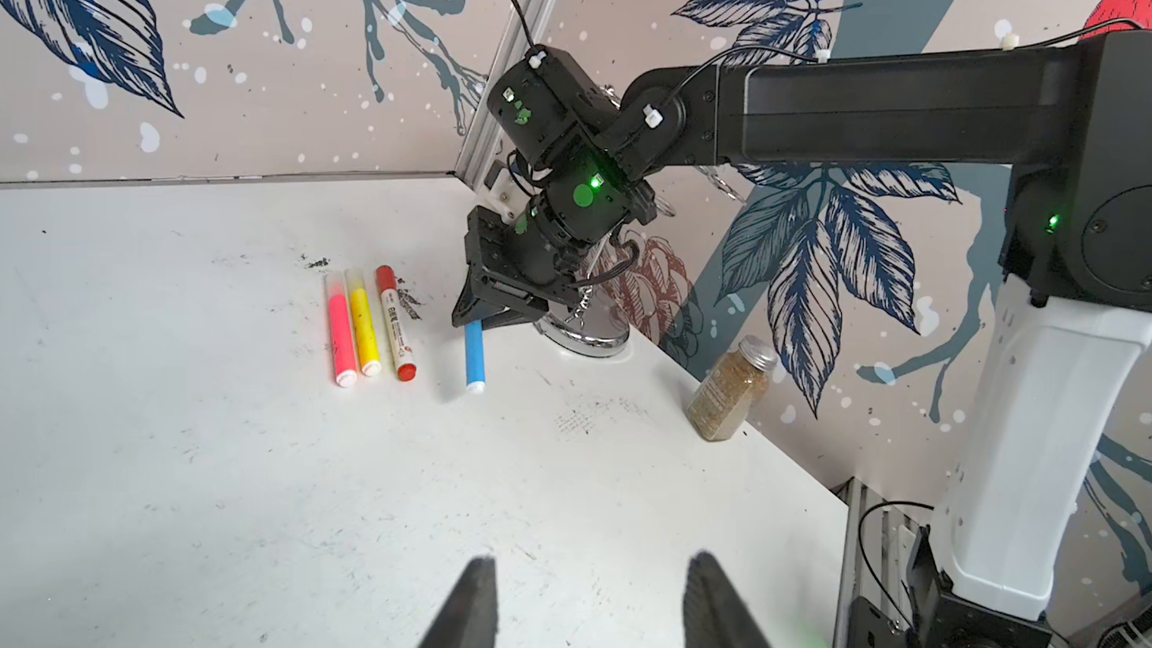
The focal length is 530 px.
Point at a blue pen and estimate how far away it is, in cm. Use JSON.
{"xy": [473, 328], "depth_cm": 46.9}
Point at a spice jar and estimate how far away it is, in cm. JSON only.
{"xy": [735, 384], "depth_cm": 58.3}
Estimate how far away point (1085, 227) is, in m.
0.256
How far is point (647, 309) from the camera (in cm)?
80.8
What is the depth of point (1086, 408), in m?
0.285
